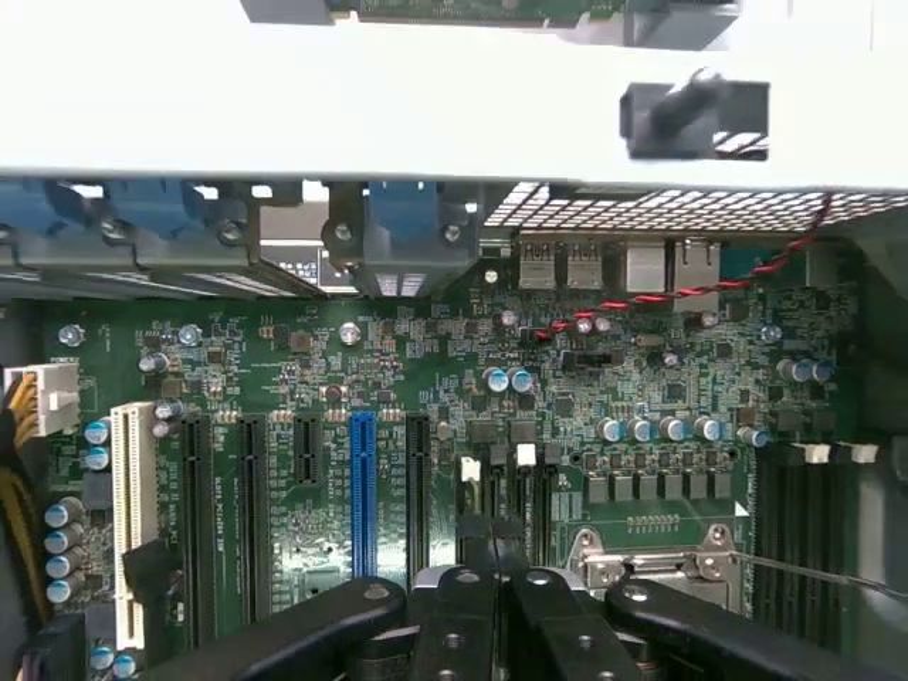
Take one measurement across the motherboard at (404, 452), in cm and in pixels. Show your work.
Actual size ~ 31.9 cm
Edges: (49, 483), (852, 415)
Size in pixels = sqrt((852 - 49)**2 + (483 - 415)**2) = 806 px
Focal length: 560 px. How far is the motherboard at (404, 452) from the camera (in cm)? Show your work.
Distance from the camera = focal length * actual size / size in pixels = 560 * 31.9 / 806 = 22.2 cm
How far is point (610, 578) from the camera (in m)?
0.220
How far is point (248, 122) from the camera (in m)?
0.061
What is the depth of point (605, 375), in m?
0.222
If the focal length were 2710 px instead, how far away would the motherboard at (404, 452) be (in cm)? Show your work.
Distance from the camera = focal length * actual size / size in pixels = 2710 * 31.9 / 806 = 107.3 cm
